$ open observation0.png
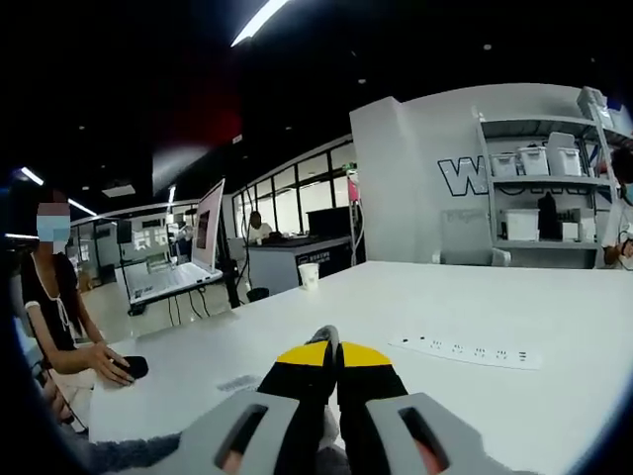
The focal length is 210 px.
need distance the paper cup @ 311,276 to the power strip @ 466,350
53 cm
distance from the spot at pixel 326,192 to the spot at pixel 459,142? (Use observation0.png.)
271 cm
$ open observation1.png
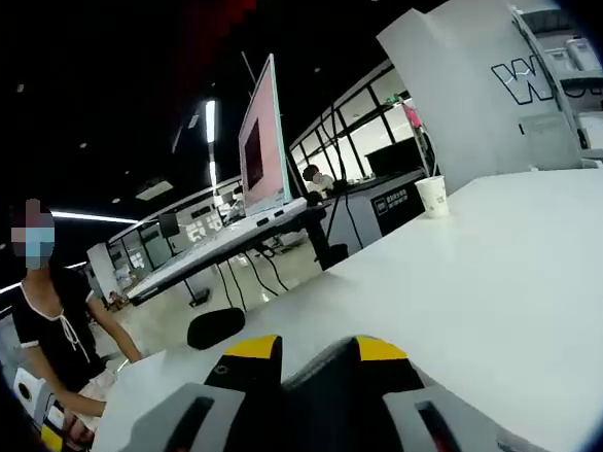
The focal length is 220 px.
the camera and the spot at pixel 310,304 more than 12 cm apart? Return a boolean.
true
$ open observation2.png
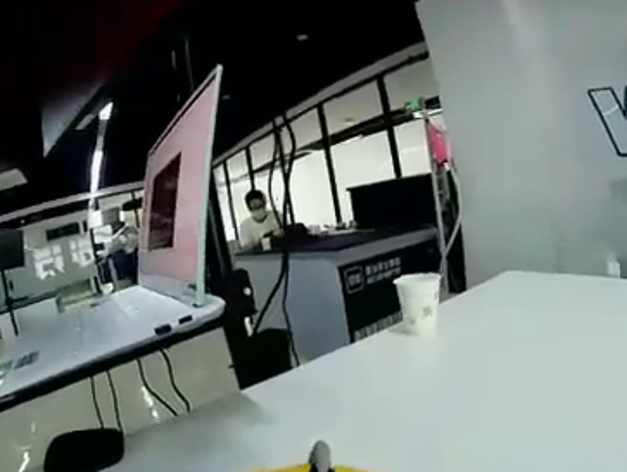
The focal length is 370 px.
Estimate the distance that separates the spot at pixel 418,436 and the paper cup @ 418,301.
26 cm
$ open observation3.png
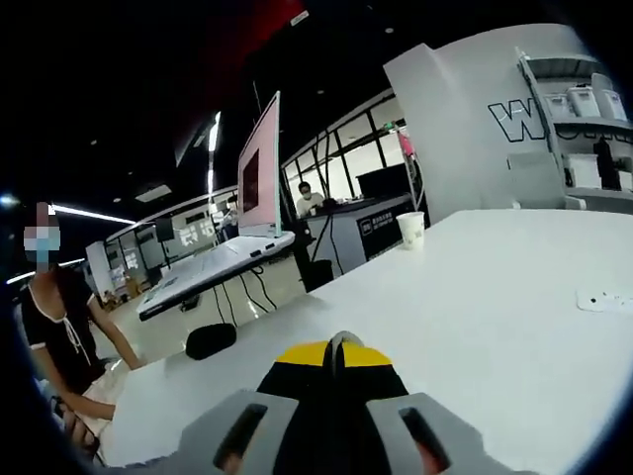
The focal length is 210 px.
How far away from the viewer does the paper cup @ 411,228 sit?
47 cm
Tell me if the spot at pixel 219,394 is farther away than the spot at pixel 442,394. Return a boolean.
true
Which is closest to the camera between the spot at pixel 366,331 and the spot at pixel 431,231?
the spot at pixel 366,331
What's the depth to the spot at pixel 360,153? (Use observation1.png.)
403 cm
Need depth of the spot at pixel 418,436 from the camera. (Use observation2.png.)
27 cm
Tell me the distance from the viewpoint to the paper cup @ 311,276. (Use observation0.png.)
70 cm
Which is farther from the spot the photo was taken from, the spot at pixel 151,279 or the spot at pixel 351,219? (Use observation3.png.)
the spot at pixel 151,279
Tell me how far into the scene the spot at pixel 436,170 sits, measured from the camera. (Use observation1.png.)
207 cm
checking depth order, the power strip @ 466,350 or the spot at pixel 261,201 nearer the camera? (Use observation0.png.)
the power strip @ 466,350
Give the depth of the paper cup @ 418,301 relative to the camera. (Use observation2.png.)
51 cm
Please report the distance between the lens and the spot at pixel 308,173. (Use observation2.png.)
487 cm
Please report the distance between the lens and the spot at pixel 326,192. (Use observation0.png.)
405 cm
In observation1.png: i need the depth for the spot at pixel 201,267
24 cm
